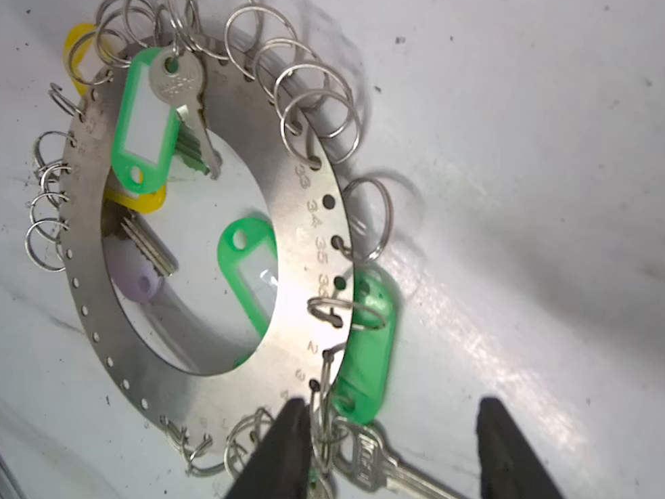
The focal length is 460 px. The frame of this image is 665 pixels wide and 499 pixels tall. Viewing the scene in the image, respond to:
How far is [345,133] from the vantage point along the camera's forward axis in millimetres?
131

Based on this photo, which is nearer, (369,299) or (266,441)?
(266,441)

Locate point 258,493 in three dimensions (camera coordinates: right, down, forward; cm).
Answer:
(-1.0, 3.4, 7.7)

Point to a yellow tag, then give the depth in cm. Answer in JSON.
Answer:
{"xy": [77, 53], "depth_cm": 19.4}

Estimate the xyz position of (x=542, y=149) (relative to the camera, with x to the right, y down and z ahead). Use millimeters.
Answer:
(50, -22, 100)

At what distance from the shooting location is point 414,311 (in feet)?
0.445

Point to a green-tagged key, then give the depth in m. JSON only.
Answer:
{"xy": [141, 122], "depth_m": 0.164}

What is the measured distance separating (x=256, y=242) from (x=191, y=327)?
59 mm

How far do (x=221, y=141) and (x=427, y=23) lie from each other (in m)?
0.084

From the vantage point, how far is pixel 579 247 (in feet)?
0.337

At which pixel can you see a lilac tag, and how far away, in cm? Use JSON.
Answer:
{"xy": [140, 281], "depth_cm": 21.0}

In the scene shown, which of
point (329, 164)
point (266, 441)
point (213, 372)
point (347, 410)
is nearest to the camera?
point (266, 441)

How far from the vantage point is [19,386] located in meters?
0.320

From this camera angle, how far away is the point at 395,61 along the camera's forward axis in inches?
4.52

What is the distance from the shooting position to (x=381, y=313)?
138mm

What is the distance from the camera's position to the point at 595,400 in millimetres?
112

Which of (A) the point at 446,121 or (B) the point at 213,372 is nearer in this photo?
(A) the point at 446,121

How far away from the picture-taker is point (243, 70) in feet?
0.471

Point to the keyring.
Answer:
[208, 396]

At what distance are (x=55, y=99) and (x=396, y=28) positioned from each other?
0.567 feet

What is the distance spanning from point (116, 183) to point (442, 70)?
0.143 m
